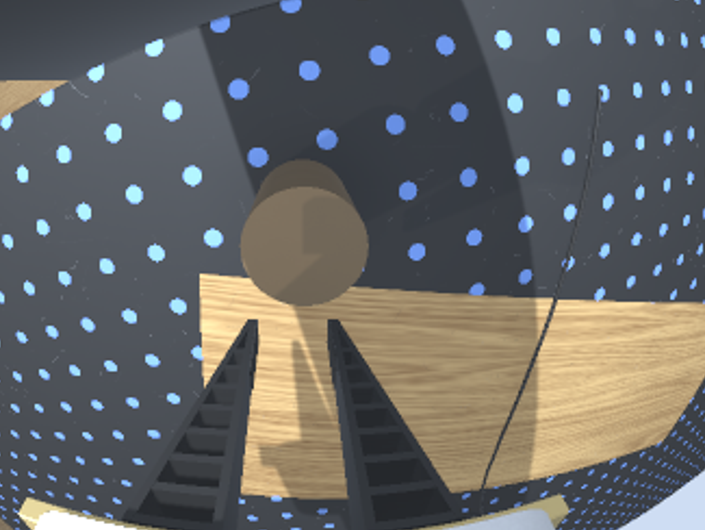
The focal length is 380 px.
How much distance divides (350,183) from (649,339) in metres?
0.309

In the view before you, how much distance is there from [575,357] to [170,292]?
29.2 cm

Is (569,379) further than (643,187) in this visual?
Yes

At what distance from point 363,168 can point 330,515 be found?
0.312 meters

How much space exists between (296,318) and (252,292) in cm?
2.9

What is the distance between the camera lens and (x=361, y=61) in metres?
0.162

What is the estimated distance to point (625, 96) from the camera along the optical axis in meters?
0.184

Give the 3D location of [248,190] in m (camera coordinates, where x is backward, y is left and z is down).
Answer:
(-0.180, 0.051, -0.037)

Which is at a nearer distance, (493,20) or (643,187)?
(493,20)

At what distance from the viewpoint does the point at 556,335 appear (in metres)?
0.249

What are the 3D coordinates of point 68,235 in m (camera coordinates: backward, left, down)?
(-0.174, 0.160, -0.016)

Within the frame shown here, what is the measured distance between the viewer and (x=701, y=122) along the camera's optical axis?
7.80 inches

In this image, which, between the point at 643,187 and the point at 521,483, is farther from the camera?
the point at 521,483

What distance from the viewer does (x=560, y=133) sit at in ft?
0.621

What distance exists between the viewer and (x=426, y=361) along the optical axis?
23.9cm

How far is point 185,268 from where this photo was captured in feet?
0.632

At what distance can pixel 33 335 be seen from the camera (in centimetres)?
19.7

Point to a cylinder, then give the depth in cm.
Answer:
(304, 235), 13.0 cm
